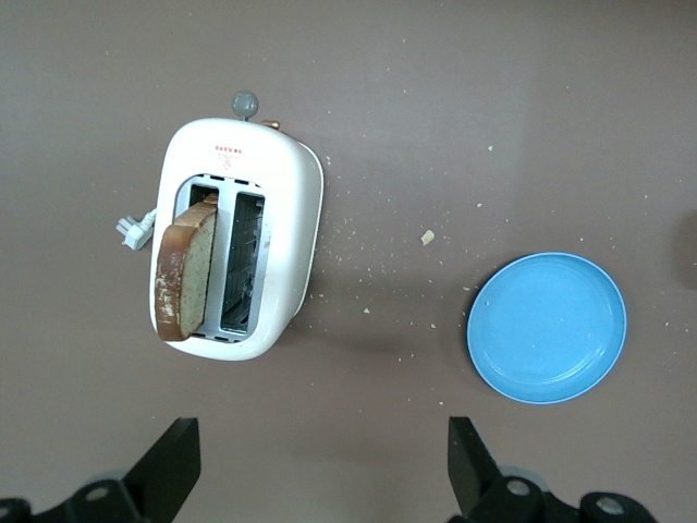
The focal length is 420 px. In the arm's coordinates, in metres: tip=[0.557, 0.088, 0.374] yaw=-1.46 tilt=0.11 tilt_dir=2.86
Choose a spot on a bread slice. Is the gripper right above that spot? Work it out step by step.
Bread slice: pixel (185, 253)
Where the gripper would land: (356, 258)
Offset right in the image ≈ -0.120 m
Offset up in the image ≈ 0.045 m
Image right, in the arm's axes = (cos(yaw), sin(yaw)) = (cos(-1.46), sin(-1.46)) = (0.111, -0.994)
Image up, in the arm's axes = (-sin(yaw), cos(yaw)) = (0.994, 0.111)
Move = offset right * image right + offset up * image up = -0.120 * (0.111, -0.994) + 0.045 * (0.994, 0.111) = (0.031, 0.124) m
Target = tip + move = (0.557, 0.088) + (0.031, 0.124) = (0.588, 0.212) m
Distance to move = sqrt(0.031^2 + 0.124^2) = 0.128 m
Lined up (within 0.02 m)? 0.128 >= 0.02, so no
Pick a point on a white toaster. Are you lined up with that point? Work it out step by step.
White toaster: pixel (265, 174)
Where the gripper would land: (356, 258)
Offset right in the image ≈ -0.072 m
Offset up in the image ≈ 0.102 m
Image right, in the arm's axes = (cos(yaw), sin(yaw)) = (cos(-1.46), sin(-1.46)) = (0.111, -0.994)
Image up, in the arm's axes = (-sin(yaw), cos(yaw)) = (0.994, 0.111)
Move = offset right * image right + offset up * image up = -0.072 * (0.111, -0.994) + 0.102 * (0.994, 0.111) = (0.093, 0.083) m
Target = tip + move = (0.557, 0.088) + (0.093, 0.083) = (0.650, 0.171) m
Distance to move = sqrt(0.093^2 + 0.083^2) = 0.125 m
Lined up (within 0.02 m)? 0.125 >= 0.02, so no
